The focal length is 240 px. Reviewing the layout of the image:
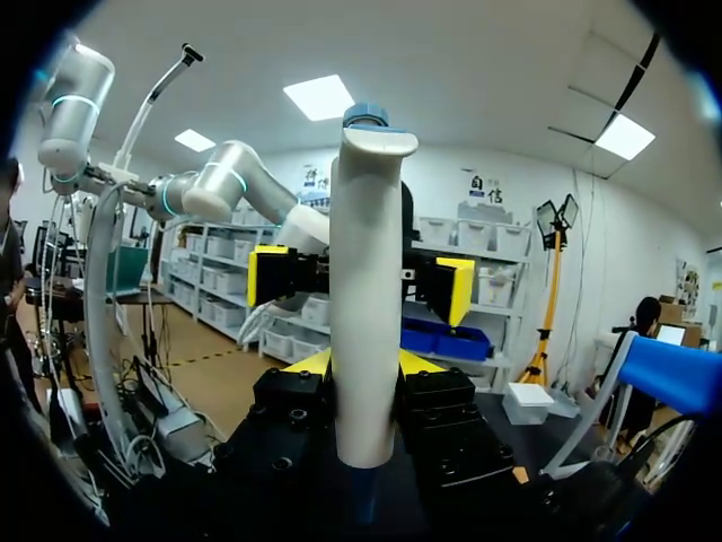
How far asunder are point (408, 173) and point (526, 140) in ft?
4.532

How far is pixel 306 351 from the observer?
6.592 ft

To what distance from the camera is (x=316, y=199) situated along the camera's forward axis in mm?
2783

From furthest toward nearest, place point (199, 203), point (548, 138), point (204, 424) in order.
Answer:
point (548, 138)
point (204, 424)
point (199, 203)

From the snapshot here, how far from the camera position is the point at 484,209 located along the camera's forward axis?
216.8 centimetres

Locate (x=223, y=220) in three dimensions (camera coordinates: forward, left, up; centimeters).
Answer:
(48.4, 33.4, 10.1)

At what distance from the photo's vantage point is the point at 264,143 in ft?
9.574

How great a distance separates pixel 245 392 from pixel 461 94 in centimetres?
299.8

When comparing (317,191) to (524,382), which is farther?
(317,191)

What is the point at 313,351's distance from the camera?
1984mm

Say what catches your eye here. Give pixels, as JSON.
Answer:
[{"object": "white pipette", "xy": [364, 294]}]

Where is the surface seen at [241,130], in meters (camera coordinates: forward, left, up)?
(2.540, 1.677, 1.799)

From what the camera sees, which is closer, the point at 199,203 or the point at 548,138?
the point at 199,203

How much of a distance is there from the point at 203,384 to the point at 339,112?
2764 mm

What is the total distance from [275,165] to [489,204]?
9.415 feet

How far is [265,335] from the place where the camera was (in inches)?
87.40

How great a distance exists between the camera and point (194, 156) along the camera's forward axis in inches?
129.98

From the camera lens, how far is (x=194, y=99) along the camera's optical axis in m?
1.730
